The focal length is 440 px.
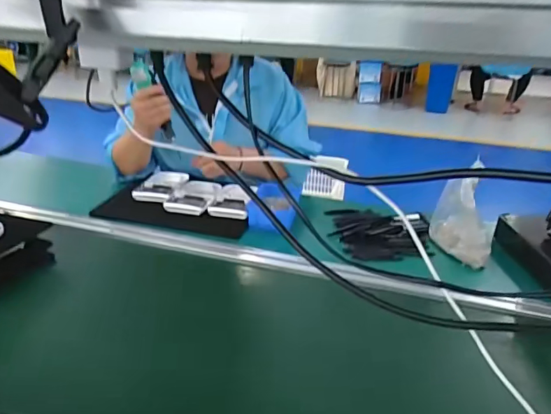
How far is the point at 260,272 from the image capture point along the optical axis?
2.625 ft

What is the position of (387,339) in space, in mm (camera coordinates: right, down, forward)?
(172, 204, 680)

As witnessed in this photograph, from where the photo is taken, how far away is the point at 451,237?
85.6 centimetres

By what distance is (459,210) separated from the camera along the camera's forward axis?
32.67 inches

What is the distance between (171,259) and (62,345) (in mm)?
225

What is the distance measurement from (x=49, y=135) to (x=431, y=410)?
94.3 centimetres

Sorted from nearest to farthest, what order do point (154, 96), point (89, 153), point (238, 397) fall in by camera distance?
point (238, 397) → point (154, 96) → point (89, 153)

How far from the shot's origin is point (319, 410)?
707 mm

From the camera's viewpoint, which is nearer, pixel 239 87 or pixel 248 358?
pixel 248 358

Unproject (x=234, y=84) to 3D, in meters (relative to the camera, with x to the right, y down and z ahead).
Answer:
(-0.098, -0.293, 1.059)

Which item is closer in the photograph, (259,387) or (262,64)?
(259,387)

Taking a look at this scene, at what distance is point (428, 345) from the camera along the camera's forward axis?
633 millimetres

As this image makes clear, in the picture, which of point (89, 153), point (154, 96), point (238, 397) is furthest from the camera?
point (89, 153)

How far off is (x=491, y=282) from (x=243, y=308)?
1.478ft

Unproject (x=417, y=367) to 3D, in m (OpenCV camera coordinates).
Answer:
(0.206, 0.232, 0.638)

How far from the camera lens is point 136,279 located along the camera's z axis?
2.591 ft

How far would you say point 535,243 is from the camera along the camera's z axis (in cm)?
82.8

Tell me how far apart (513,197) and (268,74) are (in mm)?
608

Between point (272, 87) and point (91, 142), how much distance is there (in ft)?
1.482

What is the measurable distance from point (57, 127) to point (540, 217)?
1.027 metres

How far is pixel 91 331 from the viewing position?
71.2 cm

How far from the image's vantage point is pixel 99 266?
77.0 cm

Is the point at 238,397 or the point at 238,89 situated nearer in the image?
the point at 238,397
